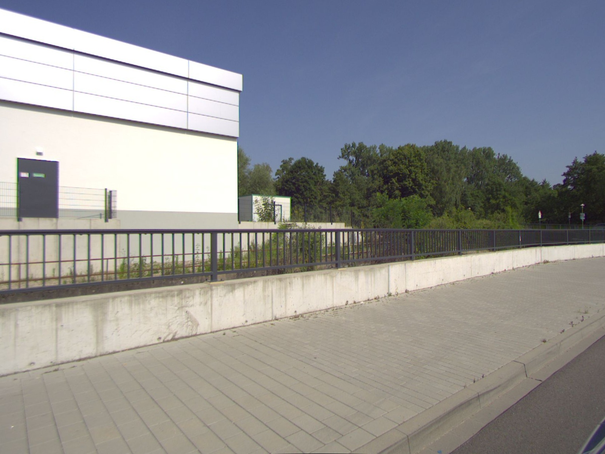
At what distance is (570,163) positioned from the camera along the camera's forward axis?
73831 mm

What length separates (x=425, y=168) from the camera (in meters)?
73.8

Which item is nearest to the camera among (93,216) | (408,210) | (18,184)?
(18,184)

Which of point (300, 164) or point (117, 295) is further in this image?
point (300, 164)

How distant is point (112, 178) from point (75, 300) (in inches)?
247

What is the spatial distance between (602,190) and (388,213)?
62.1 m

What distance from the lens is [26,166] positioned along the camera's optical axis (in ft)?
45.1

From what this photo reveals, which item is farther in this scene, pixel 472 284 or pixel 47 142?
pixel 47 142

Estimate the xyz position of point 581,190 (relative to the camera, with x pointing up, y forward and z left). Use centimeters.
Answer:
(665, 6785, -5249)

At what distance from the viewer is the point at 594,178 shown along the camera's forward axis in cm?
6895

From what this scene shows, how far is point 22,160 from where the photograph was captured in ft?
45.0

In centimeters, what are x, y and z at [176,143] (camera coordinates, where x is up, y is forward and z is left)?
(354, 1671, 550)

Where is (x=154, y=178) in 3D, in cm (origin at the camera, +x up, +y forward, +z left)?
(197, 1620, 621)

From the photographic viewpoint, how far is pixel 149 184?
16.1 metres

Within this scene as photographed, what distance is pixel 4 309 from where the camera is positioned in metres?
9.44

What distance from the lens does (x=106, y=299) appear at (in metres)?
11.1

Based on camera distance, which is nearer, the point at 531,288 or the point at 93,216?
the point at 531,288

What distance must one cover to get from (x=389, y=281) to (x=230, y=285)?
8050 millimetres

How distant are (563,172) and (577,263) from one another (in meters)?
77.4

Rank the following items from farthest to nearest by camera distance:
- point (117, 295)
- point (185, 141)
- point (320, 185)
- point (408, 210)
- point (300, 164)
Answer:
1. point (320, 185)
2. point (300, 164)
3. point (408, 210)
4. point (185, 141)
5. point (117, 295)

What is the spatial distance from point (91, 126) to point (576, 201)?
79.8 m

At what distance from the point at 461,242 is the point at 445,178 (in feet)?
227

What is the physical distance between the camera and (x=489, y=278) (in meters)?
9.72
